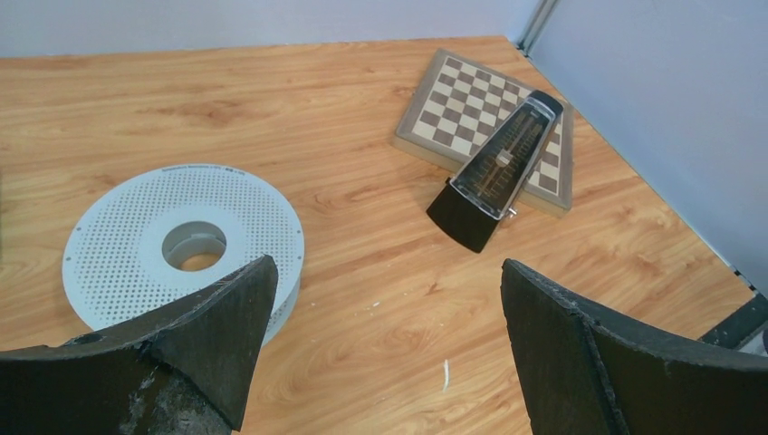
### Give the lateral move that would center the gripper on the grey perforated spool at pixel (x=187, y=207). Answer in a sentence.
The left/right gap between the gripper fingers and the grey perforated spool measures 0.196 m left.

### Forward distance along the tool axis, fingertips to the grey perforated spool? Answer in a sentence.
Only counting the approach direction, the grey perforated spool is forward of the fingertip plane by 0.166 m.

